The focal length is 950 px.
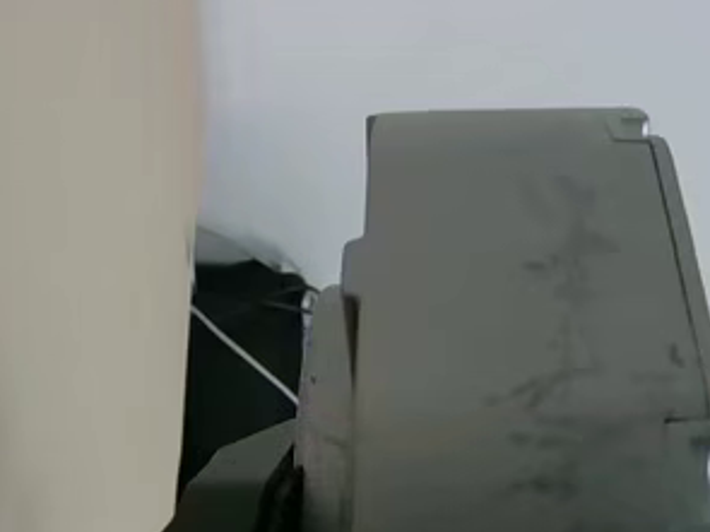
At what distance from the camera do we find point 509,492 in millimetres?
70

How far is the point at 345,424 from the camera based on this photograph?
0.079m

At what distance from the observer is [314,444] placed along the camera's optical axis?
0.080m

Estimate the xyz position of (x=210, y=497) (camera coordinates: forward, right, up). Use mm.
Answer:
(75, -11, -18)

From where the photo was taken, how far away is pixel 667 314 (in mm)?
81

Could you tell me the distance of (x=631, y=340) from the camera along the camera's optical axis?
0.260 feet

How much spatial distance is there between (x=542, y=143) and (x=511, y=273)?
20mm

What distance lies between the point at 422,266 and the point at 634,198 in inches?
0.90

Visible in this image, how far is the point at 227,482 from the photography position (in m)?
0.078

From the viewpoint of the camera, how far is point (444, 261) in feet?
0.289

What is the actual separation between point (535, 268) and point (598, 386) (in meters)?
0.015

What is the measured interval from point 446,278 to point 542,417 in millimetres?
18

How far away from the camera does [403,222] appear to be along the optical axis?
92mm

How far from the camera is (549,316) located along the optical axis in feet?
0.269

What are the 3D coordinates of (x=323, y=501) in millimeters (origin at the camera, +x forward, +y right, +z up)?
(77, -3, -19)

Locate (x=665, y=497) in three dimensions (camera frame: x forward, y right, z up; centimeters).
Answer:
(6.9, 2.3, -1.7)
